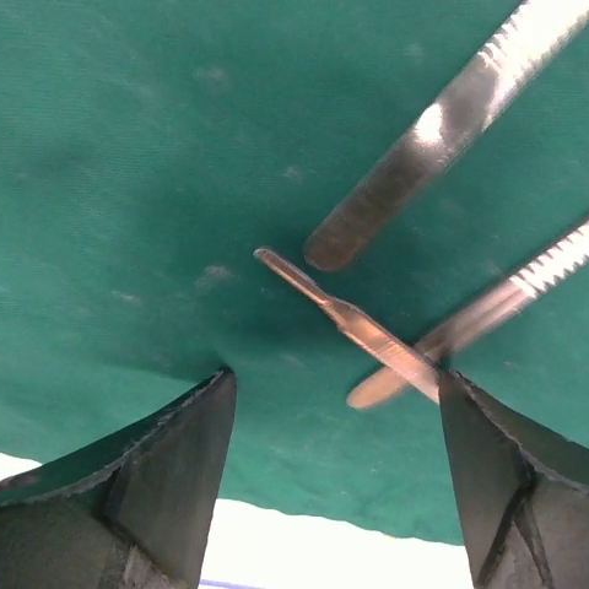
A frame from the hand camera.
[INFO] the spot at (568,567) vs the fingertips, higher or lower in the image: lower
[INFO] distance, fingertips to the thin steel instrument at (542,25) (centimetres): 10.5
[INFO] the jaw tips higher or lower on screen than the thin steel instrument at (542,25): lower
